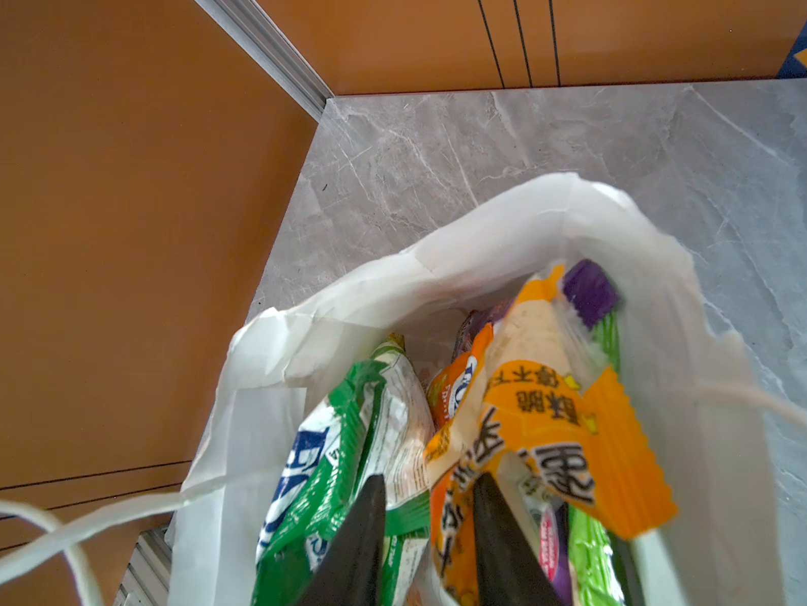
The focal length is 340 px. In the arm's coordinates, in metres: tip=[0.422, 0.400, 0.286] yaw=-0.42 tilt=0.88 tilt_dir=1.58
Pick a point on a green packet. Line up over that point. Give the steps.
Green packet: pixel (353, 449)
Spot straight below the gripper: (432, 488)
Offset right in the image ≈ -0.034 m
Offset up in the image ≈ 0.008 m
Image right, in the arm's axes = (cos(yaw), sin(yaw)) = (cos(-0.42), sin(-0.42)) = (0.913, -0.408)
Image up, in the arm's axes = (-sin(yaw), cos(yaw)) = (0.408, 0.913)
Move = offset right · image right + offset up · image up = -0.034 · (0.913, -0.408) + 0.008 · (0.408, 0.913) = (-0.028, 0.021) m
Target = tip + move = (0.422, 0.400) + (-0.028, 0.021) = (0.394, 0.421) m
Length of the move = √((-0.028)² + 0.021²) = 0.035 m
Lined up before moving (within 0.02 m)? 0.035 ≥ 0.02, so no
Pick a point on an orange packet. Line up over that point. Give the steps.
Orange packet: pixel (559, 413)
Spot straight below the gripper: (432, 488)
Offset right in the image ≈ 0.037 m
Offset up in the image ≈ 0.020 m
Image right, in the arm's axes = (cos(yaw), sin(yaw)) = (cos(-0.42), sin(-0.42)) = (0.913, -0.408)
Image up, in the arm's axes = (-sin(yaw), cos(yaw)) = (0.408, 0.913)
Move = offset right · image right + offset up · image up = 0.037 · (0.913, -0.408) + 0.020 · (0.408, 0.913) = (0.042, 0.003) m
Target = tip + move = (0.422, 0.400) + (0.042, 0.003) = (0.464, 0.403) m
Length of the move = √(0.042² + 0.003²) = 0.042 m
Lined up before moving (within 0.02 m)? 0.042 ≥ 0.02, so no
